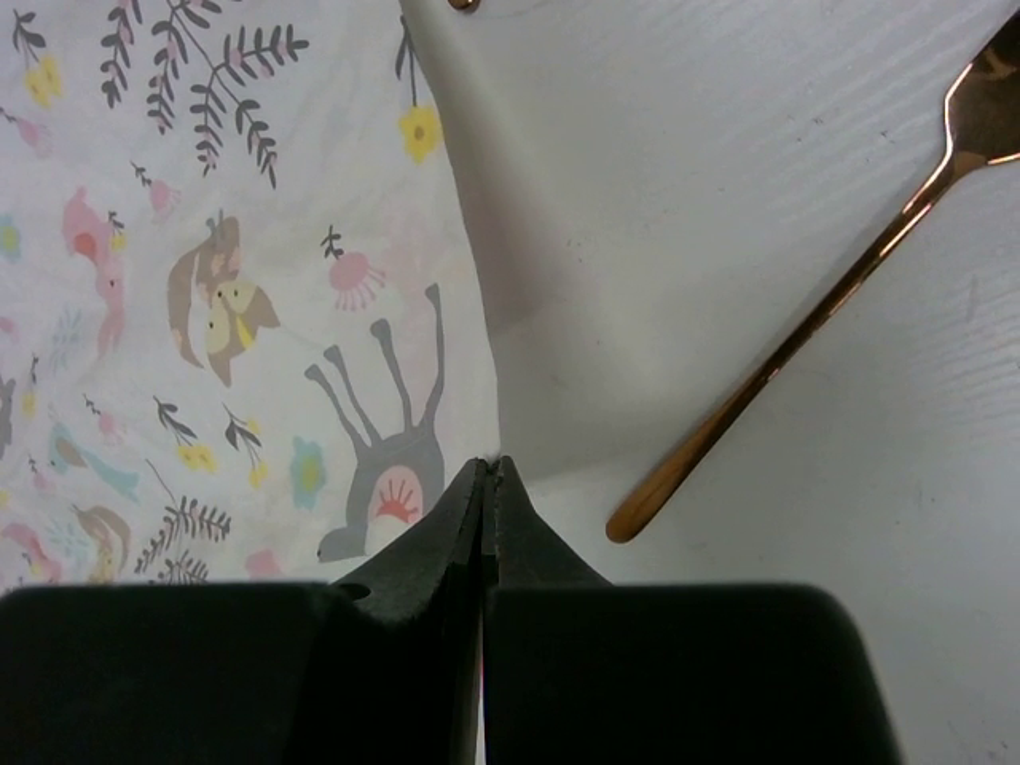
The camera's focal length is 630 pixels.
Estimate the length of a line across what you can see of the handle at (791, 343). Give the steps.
Actual size ≈ 15.1 cm
Edge pixels: (610, 539), (961, 161)
Size in the image = √((961 - 610)² + (539 - 161)²) = 516 px
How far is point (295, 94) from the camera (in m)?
0.21
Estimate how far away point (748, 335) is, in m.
0.17
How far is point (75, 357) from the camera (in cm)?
34.9
